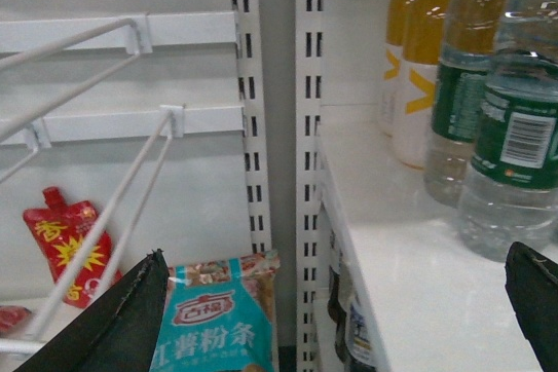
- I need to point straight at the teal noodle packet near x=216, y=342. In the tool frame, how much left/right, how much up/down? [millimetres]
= left: 97, down: 316
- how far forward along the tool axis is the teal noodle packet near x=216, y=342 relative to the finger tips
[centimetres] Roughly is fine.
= 22
